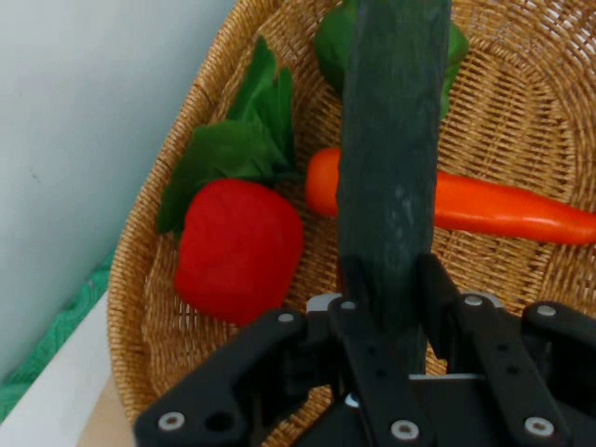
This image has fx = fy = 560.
### Estimate the camera's range to the point at x=473, y=197. Reply in plain English.
Looks like 12.5 inches.

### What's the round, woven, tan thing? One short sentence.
It's a wicker basket.

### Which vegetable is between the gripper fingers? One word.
Cucumber

### Check: the point at x=282, y=205 nearer than 20 inches to camera? Yes or no?
yes

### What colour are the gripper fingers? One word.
Black

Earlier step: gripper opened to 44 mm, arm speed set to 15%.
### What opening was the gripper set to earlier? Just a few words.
44 mm

### what is distance of the cucumber at x=390, y=168 to the camera
Reply in plain English.
About 7.0 inches from the camera.

### Give the depth of the orange carrot at x=494, y=208 relative to the camera. Reply in plain English.
The orange carrot at x=494, y=208 sits about 12.5 inches away.

